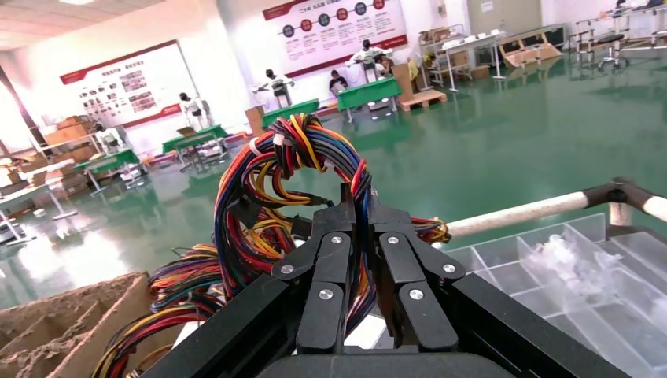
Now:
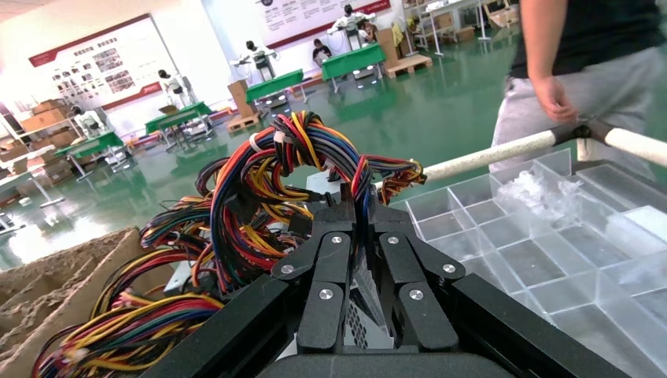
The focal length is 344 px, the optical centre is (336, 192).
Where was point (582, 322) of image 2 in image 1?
out of view
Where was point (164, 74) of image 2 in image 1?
[185, 97]
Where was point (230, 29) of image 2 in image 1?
[251, 57]
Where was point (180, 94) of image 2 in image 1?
[198, 117]
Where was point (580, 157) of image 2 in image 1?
[613, 221]
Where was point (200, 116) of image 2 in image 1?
[216, 138]
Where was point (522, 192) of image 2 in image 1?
[556, 263]
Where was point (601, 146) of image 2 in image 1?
[638, 212]
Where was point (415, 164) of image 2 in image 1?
[440, 223]
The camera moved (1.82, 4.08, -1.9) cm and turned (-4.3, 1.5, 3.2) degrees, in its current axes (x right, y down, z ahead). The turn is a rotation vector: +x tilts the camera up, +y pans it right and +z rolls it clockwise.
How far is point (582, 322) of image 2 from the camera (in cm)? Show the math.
Match in image 1: out of view, so can't triangulate
Depth ≈ 34.9 cm
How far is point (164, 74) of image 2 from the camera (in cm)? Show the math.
Match in image 1: (185, 97)
Lens distortion: small
Corrected for the turn = (185, 97) rotated by (4.3, -1.5, -3.2) degrees = (164, 76)
Shift in y = 76 - 74 = 2 px, too small to triangulate
Depth ≈ 572.5 cm
